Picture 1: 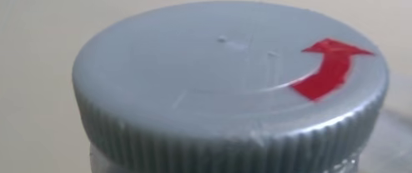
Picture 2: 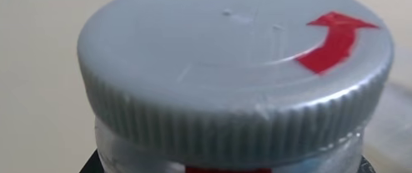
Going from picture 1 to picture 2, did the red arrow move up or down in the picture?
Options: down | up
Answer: up
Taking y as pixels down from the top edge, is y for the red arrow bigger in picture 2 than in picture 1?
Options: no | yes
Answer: no
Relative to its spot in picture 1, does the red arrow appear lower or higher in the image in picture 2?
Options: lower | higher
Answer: higher
